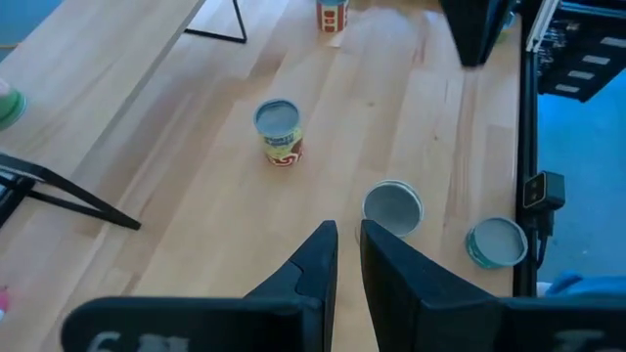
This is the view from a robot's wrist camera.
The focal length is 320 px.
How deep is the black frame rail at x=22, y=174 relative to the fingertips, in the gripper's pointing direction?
About 192 mm.
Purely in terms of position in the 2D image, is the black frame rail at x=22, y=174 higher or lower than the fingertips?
Higher.
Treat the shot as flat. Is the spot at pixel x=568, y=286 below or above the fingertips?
Below.
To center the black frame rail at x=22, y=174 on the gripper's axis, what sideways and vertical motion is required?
Left by 297 mm and down by 45 mm.
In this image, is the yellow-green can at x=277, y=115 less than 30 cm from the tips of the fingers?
Nope.
